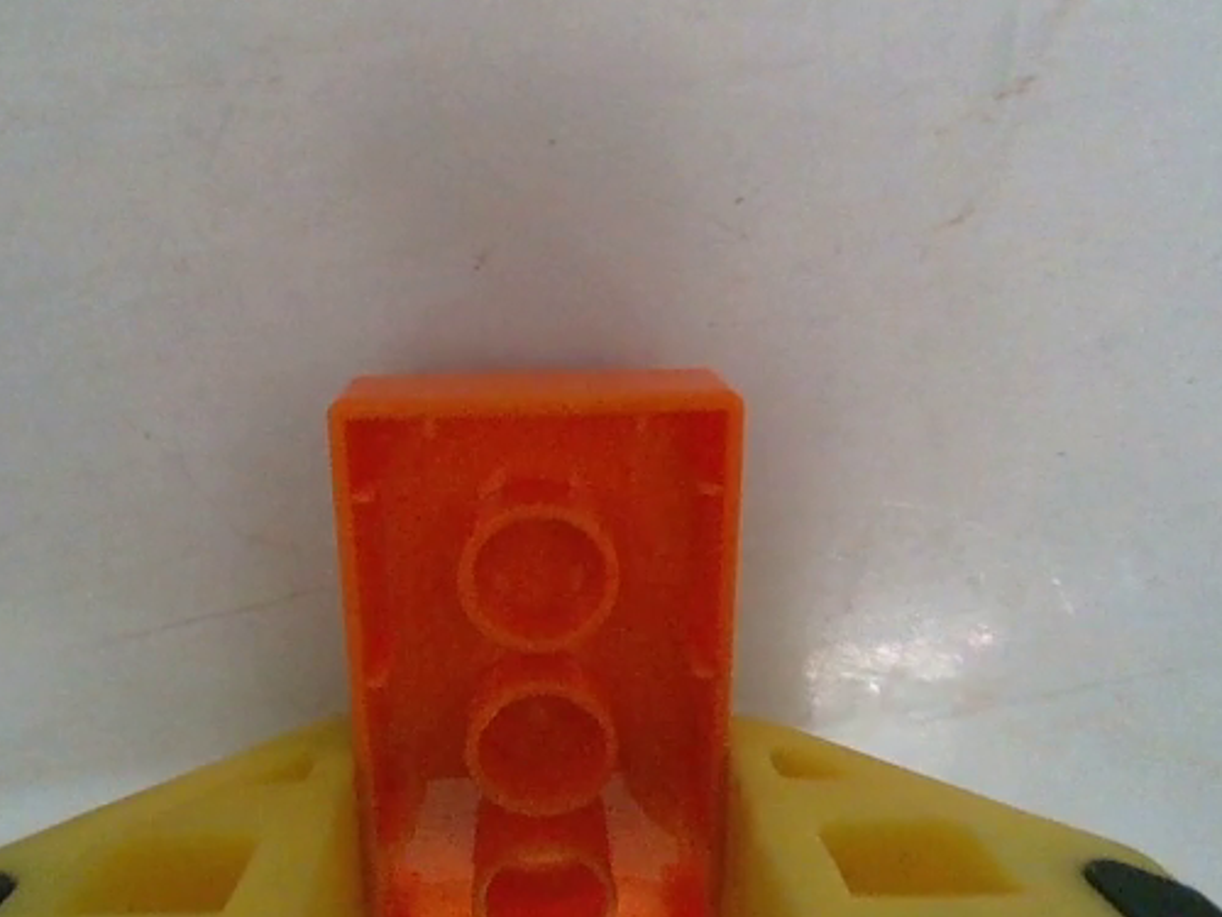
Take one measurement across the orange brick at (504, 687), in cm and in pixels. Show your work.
Real size ≈ 3.2 cm
Endpoints: (350, 687), (729, 687)
Apparent size = 729 - 350 = 379 px
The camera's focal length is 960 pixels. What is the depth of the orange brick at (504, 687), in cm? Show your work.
Distance from the camera = focal length · real size / apparent size = 960 · 3.2 / 379 = 8.1 cm
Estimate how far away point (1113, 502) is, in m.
0.096
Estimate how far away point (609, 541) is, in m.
0.078
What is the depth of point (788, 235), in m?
0.088
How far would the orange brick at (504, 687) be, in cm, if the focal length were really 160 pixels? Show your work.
Distance from the camera = focal length · real size / apparent size = 160 · 3.2 / 379 = 1.4 cm
